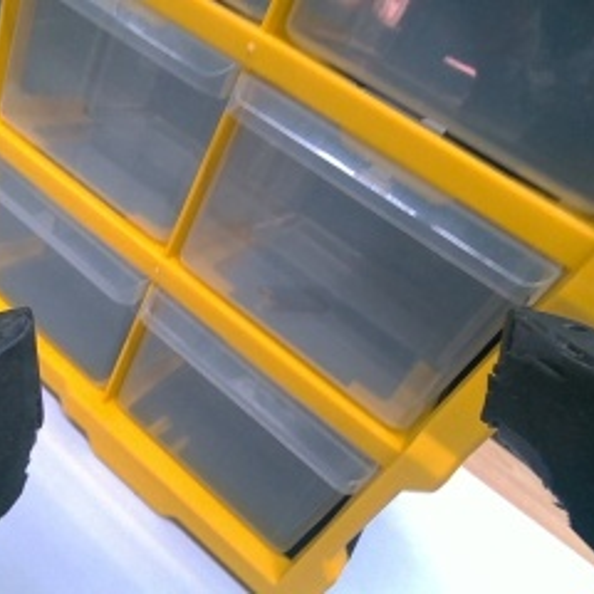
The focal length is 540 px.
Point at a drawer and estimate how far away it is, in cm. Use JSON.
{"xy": [382, 278], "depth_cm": 18.1}
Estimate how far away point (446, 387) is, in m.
0.18
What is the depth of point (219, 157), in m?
0.20
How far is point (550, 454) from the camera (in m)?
0.08
